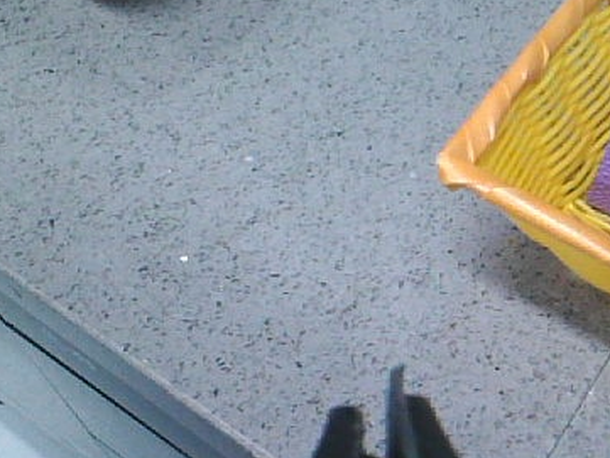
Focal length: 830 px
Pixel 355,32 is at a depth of 46 centimetres.
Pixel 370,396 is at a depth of 33 centimetres.
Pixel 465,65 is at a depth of 44 centimetres.
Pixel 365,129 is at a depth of 41 centimetres.
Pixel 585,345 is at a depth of 33 centimetres.
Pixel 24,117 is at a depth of 44 centimetres.
